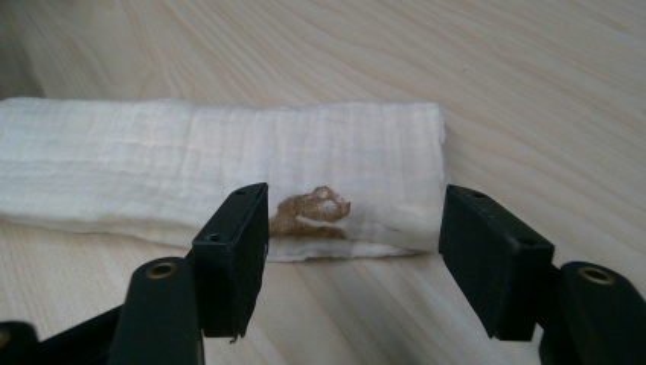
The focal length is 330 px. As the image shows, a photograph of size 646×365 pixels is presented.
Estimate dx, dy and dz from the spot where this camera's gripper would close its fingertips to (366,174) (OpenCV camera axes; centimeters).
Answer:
(0.8, -1.0, 1.3)

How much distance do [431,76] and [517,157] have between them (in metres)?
0.064

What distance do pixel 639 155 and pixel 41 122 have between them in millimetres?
286

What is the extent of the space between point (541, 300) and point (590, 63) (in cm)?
18.0

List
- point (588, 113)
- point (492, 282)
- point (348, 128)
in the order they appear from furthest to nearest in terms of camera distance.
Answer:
point (588, 113), point (348, 128), point (492, 282)

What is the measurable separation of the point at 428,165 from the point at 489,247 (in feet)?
0.179

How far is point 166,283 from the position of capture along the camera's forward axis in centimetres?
6.1

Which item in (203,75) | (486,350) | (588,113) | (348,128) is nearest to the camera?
(486,350)

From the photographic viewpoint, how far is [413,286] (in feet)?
0.422

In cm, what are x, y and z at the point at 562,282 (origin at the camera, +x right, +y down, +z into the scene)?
(4.5, 1.9, 6.2)

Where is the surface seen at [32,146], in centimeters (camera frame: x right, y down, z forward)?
(-14.0, -1.7, 15.9)

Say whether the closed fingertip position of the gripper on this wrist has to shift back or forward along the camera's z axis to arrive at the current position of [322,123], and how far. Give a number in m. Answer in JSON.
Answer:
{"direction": "forward", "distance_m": 0.032}

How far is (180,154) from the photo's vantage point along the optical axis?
153 millimetres

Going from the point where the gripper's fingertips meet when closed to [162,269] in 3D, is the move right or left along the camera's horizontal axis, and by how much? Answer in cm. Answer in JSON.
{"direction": "left", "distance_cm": 4.1}

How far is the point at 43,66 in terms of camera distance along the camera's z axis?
0.215 metres

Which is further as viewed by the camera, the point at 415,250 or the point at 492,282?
the point at 415,250

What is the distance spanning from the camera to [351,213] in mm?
133

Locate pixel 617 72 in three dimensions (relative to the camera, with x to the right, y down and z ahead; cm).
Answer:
(15.9, -5.9, 17.7)

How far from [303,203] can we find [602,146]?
0.144 meters

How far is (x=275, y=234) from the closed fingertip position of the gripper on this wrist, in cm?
3.9

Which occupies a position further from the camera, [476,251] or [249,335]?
[249,335]

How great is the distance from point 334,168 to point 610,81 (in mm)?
163

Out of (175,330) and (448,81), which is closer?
(175,330)

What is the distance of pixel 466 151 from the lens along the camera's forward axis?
0.158 metres

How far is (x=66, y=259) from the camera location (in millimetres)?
144

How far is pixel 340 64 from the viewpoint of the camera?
0.195m

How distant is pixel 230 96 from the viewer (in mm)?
188
